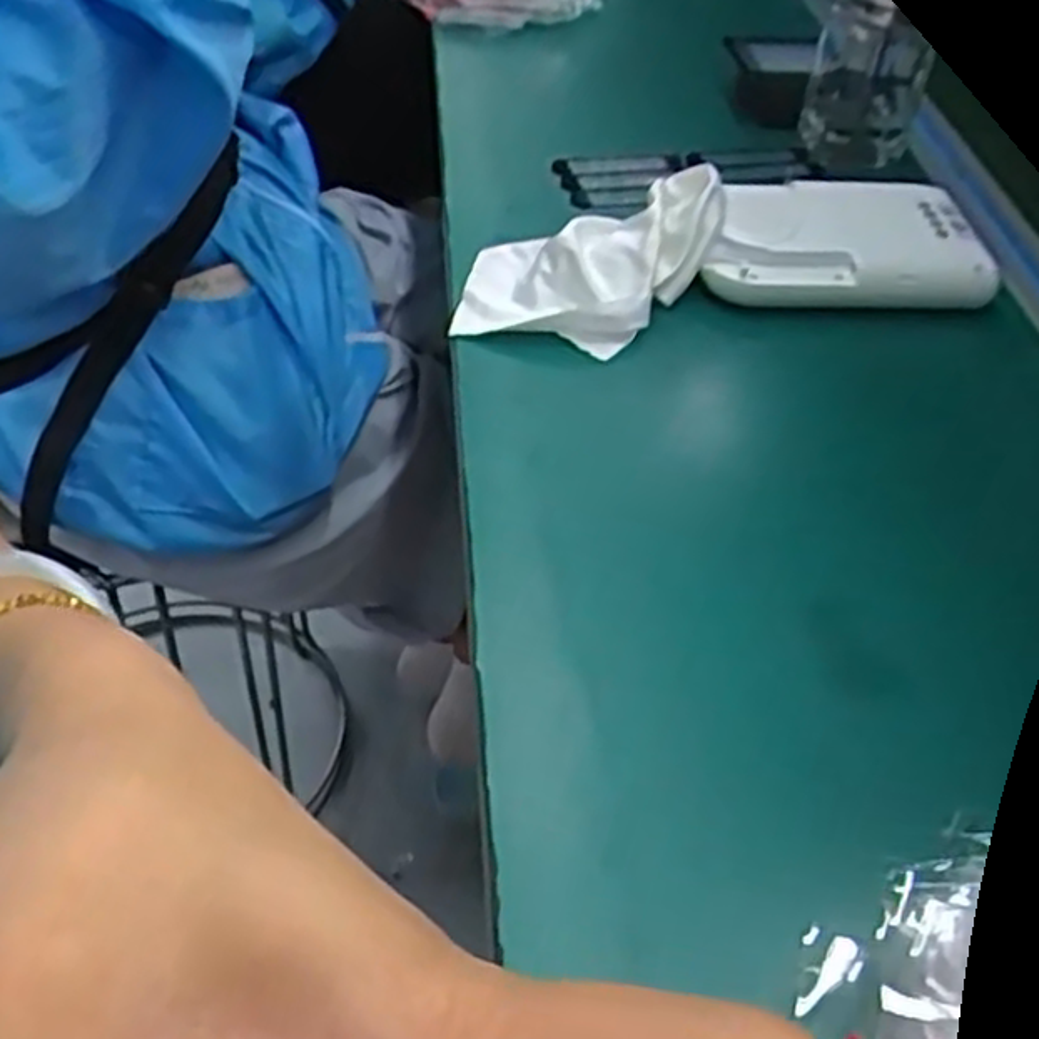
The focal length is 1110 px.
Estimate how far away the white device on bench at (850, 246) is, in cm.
57.0
